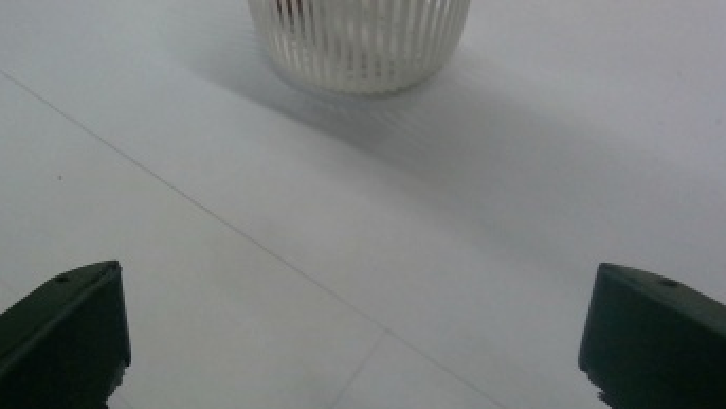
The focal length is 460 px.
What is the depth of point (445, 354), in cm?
19.2
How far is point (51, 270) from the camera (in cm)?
23.3
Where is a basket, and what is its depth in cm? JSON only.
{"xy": [360, 37], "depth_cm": 22.6}
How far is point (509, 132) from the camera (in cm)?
24.1
